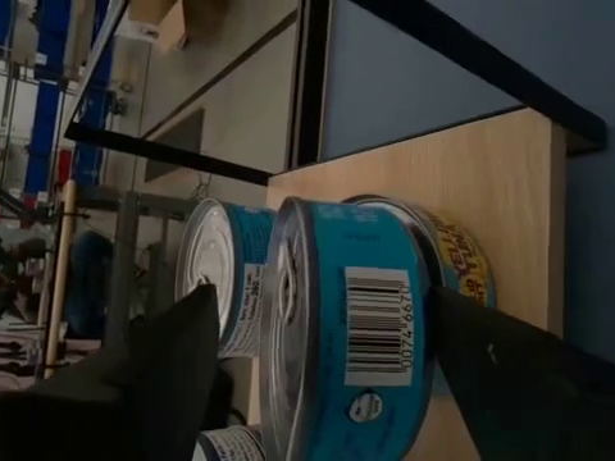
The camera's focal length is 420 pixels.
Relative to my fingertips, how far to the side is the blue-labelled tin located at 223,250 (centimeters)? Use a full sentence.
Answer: The arm's lateral step to align the jaws with the blue-labelled tin located at 223,250 is 4.7 centimeters to the left.
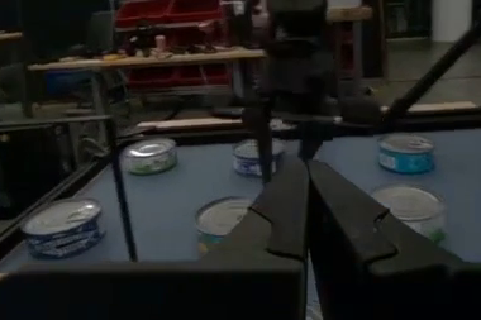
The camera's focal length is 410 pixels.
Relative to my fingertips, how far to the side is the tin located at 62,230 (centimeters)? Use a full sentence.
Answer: The arm's lateral step to align the jaws with the tin located at 62,230 is 24.2 centimeters to the left.
